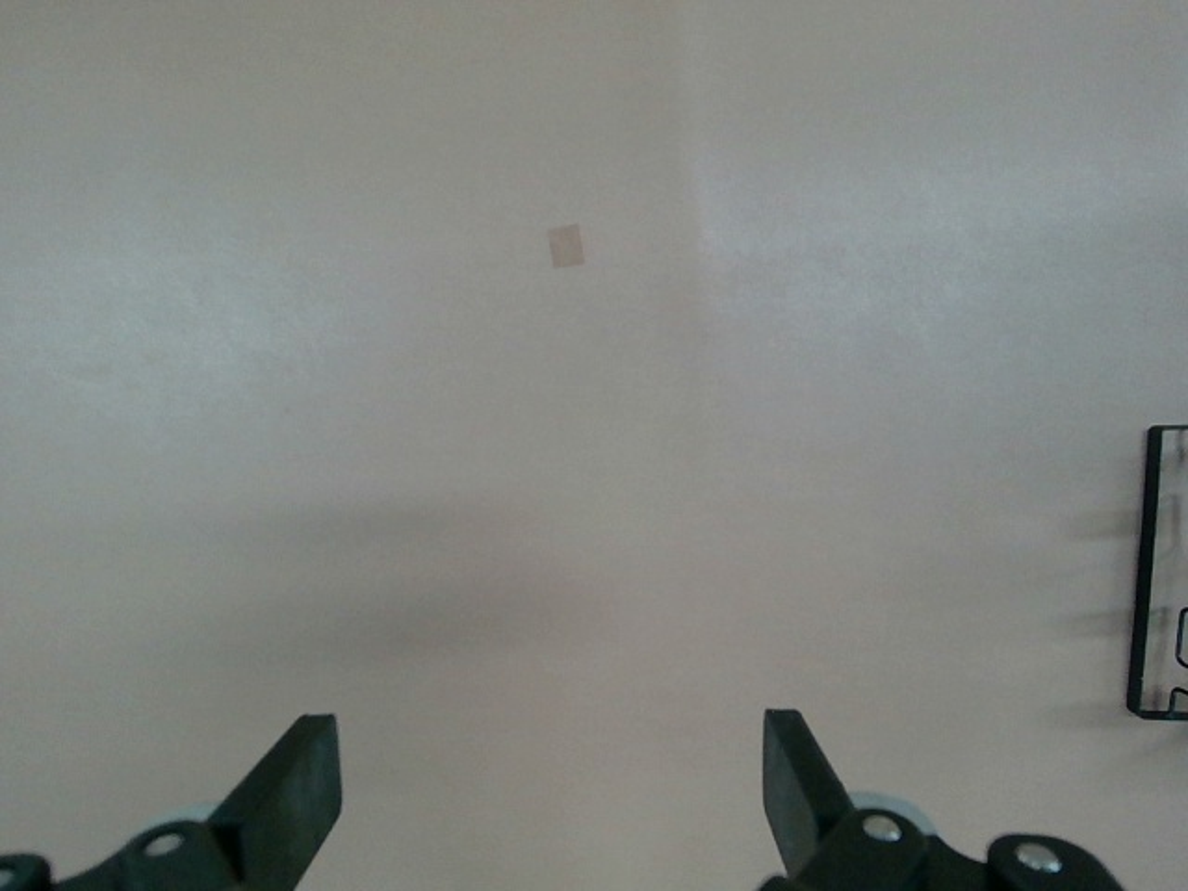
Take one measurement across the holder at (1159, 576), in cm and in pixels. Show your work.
True size ≈ 23.1 cm
Opposite edges: (1156, 426), (1156, 719)
Apparent size = 719 − 426 = 293 px
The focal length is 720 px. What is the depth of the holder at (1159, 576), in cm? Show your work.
Depth = focal length × true size ÷ apparent size = 720 × 23.1 ÷ 293 = 56.8 cm
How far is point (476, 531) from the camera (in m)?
0.568
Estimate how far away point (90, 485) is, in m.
0.578
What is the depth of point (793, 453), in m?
0.550
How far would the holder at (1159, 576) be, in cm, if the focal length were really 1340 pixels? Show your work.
Depth = focal length × true size ÷ apparent size = 1340 × 23.1 ÷ 293 = 105.6 cm
